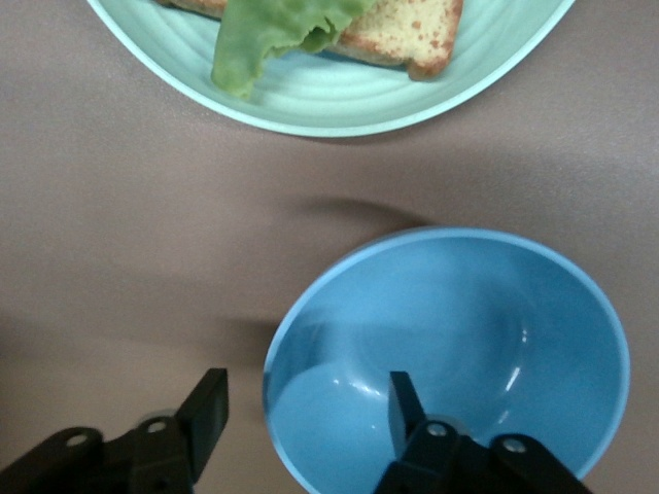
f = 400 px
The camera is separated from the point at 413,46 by 0.141 metres.
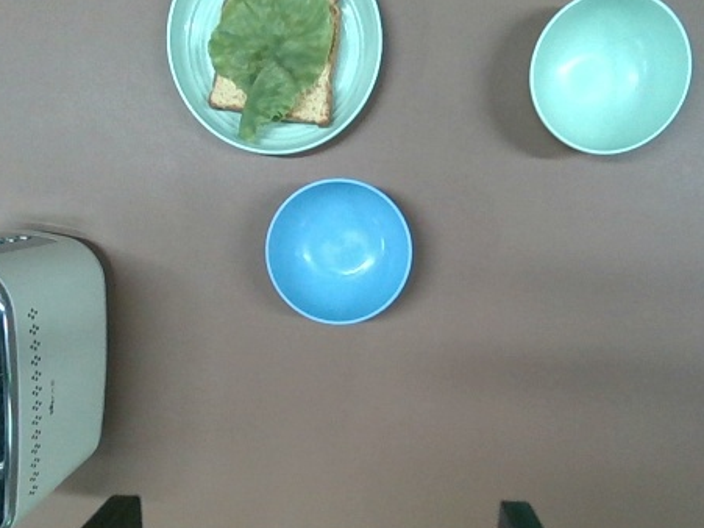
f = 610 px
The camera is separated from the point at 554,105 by 0.564 metres.
